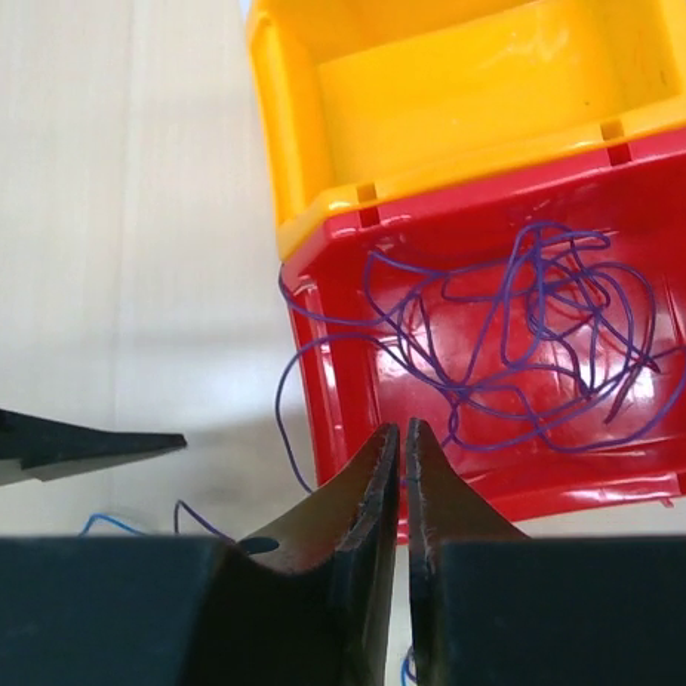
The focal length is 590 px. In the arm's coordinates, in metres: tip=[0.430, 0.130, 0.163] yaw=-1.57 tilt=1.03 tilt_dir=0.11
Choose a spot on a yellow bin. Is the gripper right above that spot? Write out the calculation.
Yellow bin: at (393, 100)
Going straight down, the gripper lands at: (467, 440)
Gap right in the picture ~ -0.032 m
Gap up in the picture ~ 0.169 m
Picture right, in the arm's axes = (cos(yaw), sin(yaw)) = (cos(-1.57), sin(-1.57)) = (0.001, -1.000)
Picture up, in the arm's axes = (-sin(yaw), cos(yaw)) = (1.000, 0.001)
Move = gap right * picture right + gap up * picture up = -0.032 * (0.001, -1.000) + 0.169 * (1.000, 0.001) = (0.169, 0.032) m
Goal = tip + move = (0.430, 0.130) + (0.169, 0.032) = (0.599, 0.162) m
Length of the move = sqrt(0.169**2 + 0.032**2) = 0.172 m
Lined up (within 0.02 m)? 0.172 >= 0.02, so no
